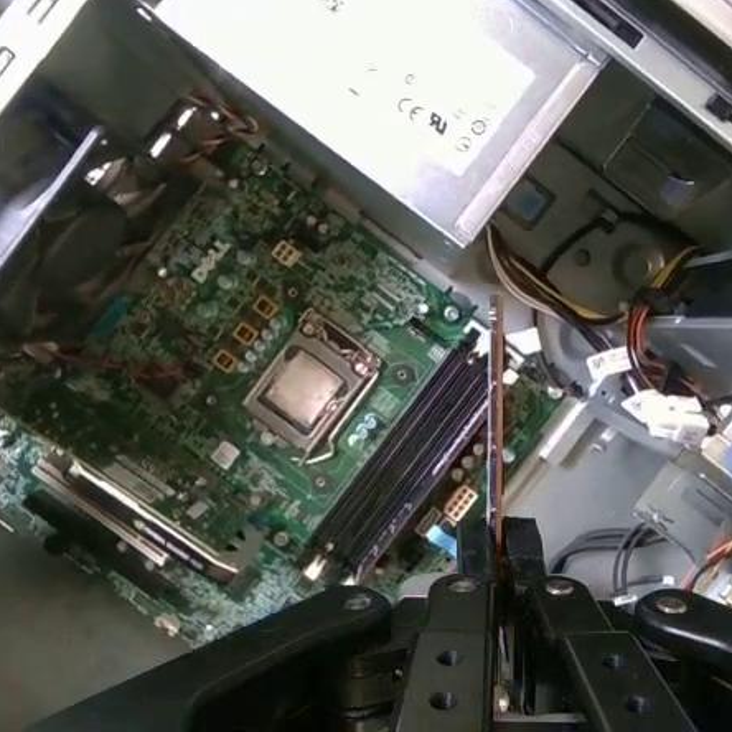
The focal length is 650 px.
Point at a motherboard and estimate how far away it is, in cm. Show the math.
Location: (258, 436)
Edges: (116, 585), (372, 233)
Apparent size = √((372 - 116)² + (585 - 233)²) = 435 px
Real size ≈ 24.2 cm
Distance = focal length × real size / apparent size = 650 × 24.2 / 435 = 36.2 cm
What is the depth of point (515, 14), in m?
0.215
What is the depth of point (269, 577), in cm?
36.2
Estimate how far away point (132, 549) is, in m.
0.350
